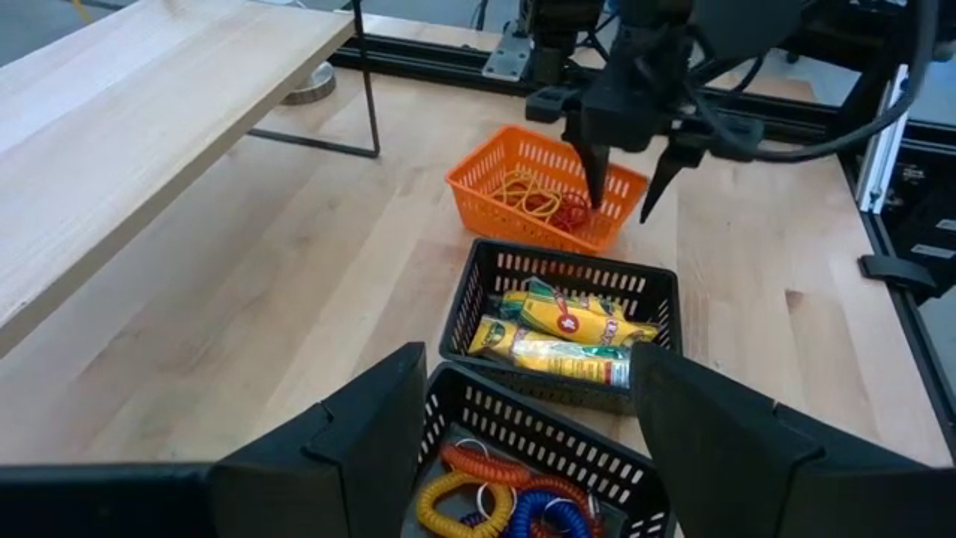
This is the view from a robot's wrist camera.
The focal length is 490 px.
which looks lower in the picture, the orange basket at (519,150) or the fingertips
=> The fingertips.
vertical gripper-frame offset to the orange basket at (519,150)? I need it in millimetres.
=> Up: 8 mm.
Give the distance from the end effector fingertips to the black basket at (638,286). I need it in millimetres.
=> 285 mm.
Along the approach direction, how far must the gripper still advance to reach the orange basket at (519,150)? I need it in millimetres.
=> 388 mm.
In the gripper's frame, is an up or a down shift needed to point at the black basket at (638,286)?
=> Down.
